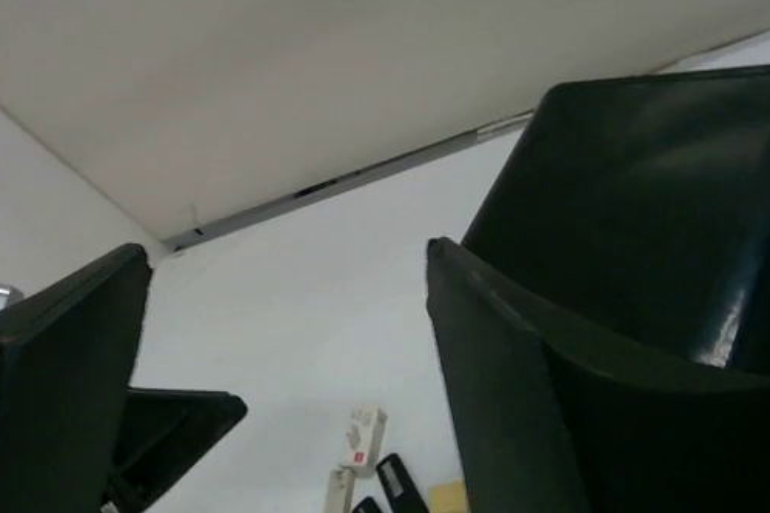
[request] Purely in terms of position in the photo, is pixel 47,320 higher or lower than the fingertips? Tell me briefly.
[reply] In the photo, pixel 47,320 appears lower than the fingertips.
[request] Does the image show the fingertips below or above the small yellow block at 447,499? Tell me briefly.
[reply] The fingertips appear above the small yellow block at 447,499 in the image.
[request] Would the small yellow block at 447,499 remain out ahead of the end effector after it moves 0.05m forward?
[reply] no
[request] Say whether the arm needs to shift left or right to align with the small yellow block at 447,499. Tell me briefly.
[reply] To center on the small yellow block at 447,499, the arm must translate right.
